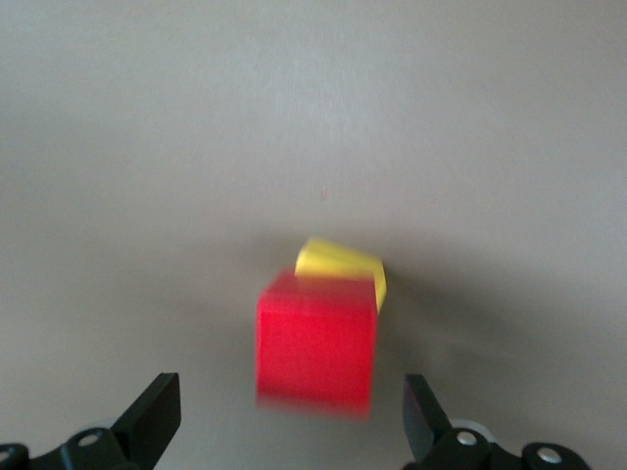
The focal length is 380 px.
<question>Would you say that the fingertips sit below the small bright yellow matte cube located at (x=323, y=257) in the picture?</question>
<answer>yes</answer>
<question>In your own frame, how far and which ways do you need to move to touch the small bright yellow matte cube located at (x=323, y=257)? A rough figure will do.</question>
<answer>1 centimeter to the right, 5 centimeters up, 6 centimeters forward</answer>
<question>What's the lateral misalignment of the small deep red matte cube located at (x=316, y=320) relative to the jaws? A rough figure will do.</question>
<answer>1 centimeter to the right</answer>
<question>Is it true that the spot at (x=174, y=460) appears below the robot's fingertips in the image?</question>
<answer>yes</answer>
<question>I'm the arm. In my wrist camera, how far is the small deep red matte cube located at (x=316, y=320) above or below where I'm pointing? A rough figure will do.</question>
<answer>3 centimeters up</answer>
